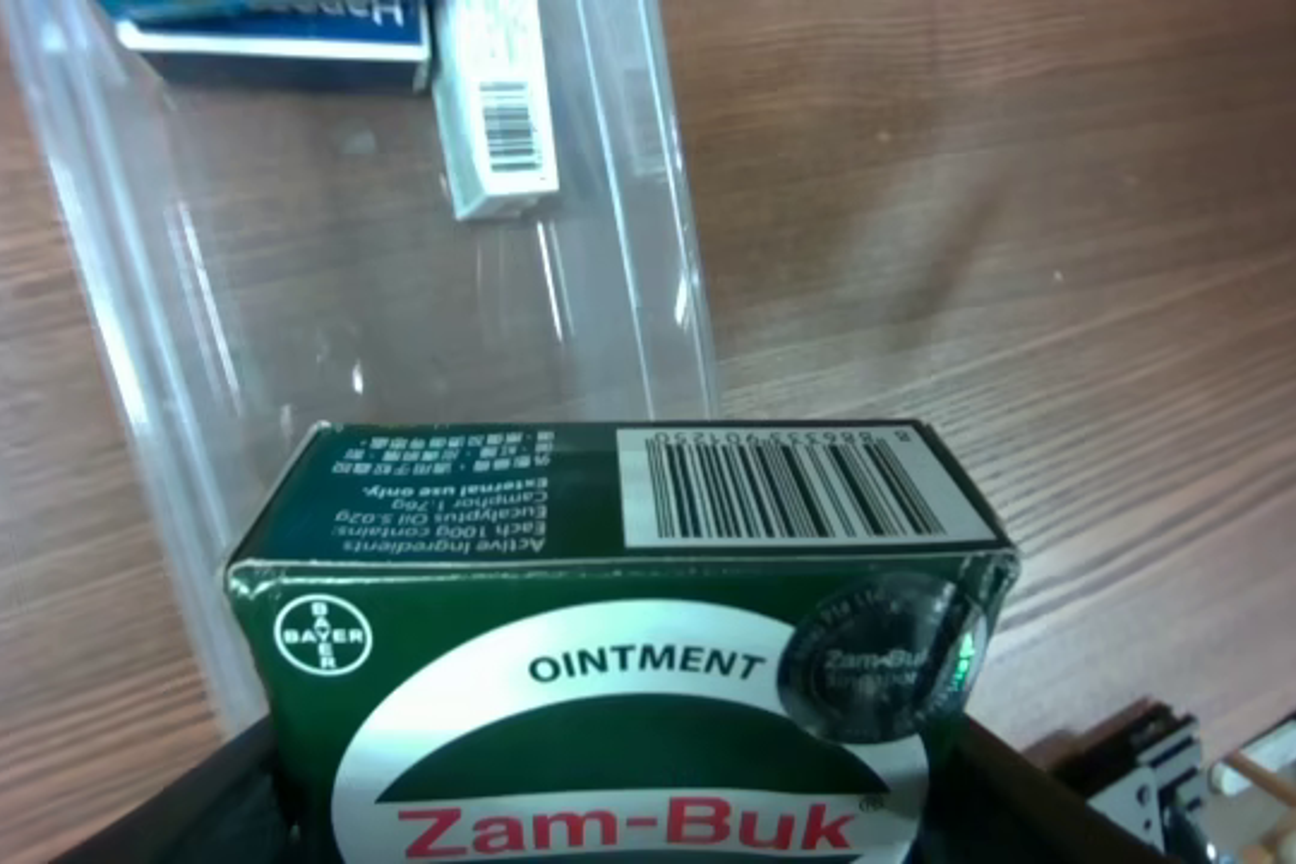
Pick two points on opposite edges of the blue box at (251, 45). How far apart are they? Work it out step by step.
Actual size ≈ 7.9 cm
Edges: (123, 45), (430, 45)
Apparent size = 430 - 123 = 307 px
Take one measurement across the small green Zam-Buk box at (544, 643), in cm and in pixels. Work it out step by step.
Actual size ≈ 6.1 cm
Edges: (250, 643), (985, 643)
Apparent size = 985 - 250 = 735 px
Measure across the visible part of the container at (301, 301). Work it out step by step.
Actual size ≈ 20.6 cm
Edges: (106, 369), (688, 195)
Apparent size = √((688 - 106)² + (369 - 195)²) = 607 px
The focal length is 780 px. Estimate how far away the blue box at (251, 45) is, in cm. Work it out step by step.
Distance from the camera = focal length · actual size / apparent size = 780 · 7.9 / 307 = 20.1 cm
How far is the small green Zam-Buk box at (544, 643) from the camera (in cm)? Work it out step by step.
Distance from the camera = focal length · actual size / apparent size = 780 · 6.1 / 735 = 6.5 cm
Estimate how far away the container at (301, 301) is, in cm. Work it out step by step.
Distance from the camera = focal length · actual size / apparent size = 780 · 20.6 / 607 = 26.5 cm
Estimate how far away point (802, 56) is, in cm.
31.1
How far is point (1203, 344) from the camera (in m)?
0.418
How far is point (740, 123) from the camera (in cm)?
30.4
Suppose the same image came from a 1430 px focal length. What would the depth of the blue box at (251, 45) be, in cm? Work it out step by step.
Distance from the camera = focal length · actual size / apparent size = 1430 · 7.9 / 307 = 36.8 cm
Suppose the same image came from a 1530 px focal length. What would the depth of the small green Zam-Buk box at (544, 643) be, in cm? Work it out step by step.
Distance from the camera = focal length · actual size / apparent size = 1530 · 6.1 / 735 = 12.7 cm
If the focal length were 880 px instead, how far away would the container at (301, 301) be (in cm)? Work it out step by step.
Distance from the camera = focal length · actual size / apparent size = 880 · 20.6 / 607 = 29.9 cm
